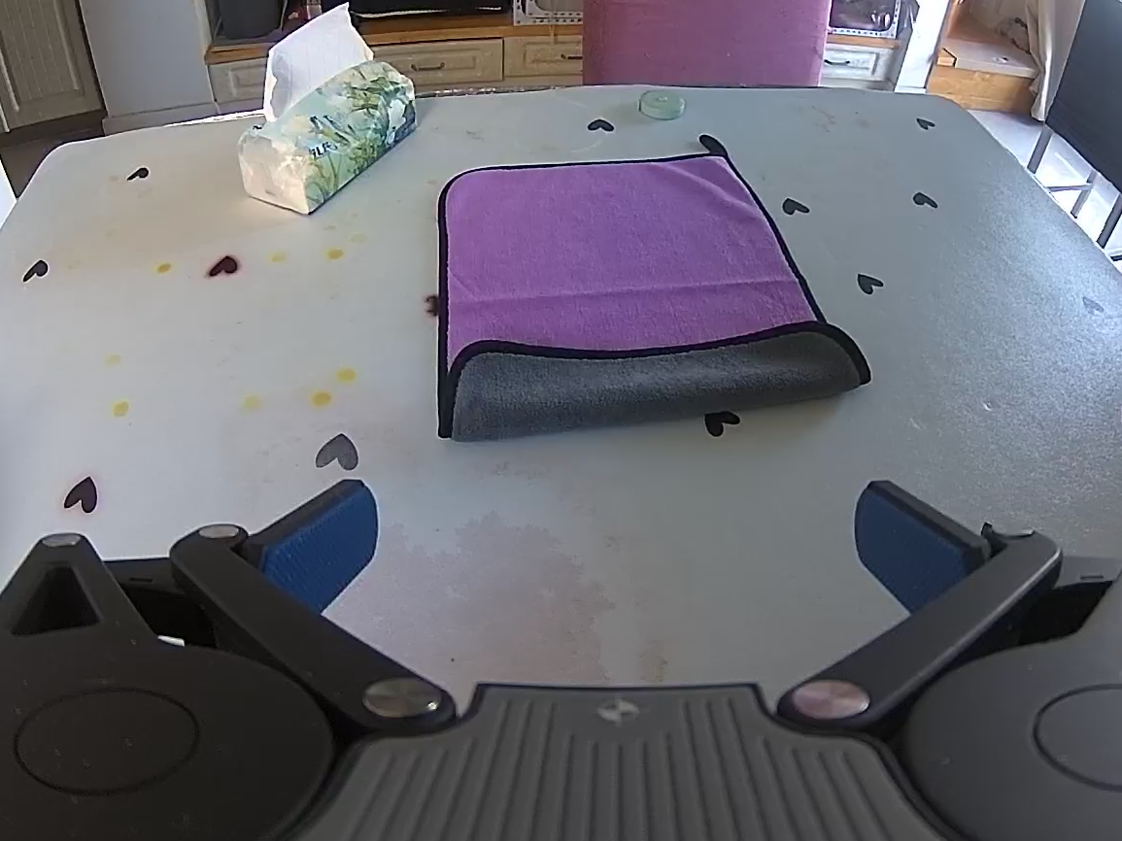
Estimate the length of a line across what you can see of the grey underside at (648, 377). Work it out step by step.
Real size ~ 27.6 cm
Endpoints: (454, 398), (849, 356)
Size in the image = sqrt((849 - 454)**2 + (398 - 356)**2) = 397 px
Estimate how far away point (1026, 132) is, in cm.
256.5
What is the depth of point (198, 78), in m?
2.003
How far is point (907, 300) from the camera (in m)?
0.592
